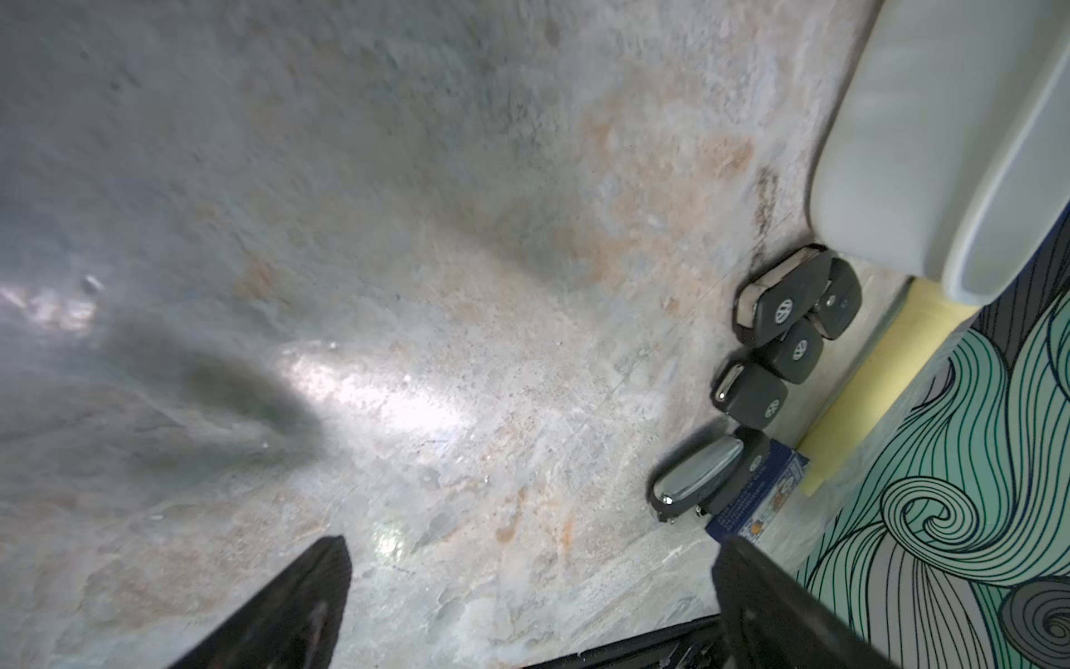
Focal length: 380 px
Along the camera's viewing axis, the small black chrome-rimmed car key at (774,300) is 184 millimeters out.
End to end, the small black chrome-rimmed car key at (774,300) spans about 64 millimeters.
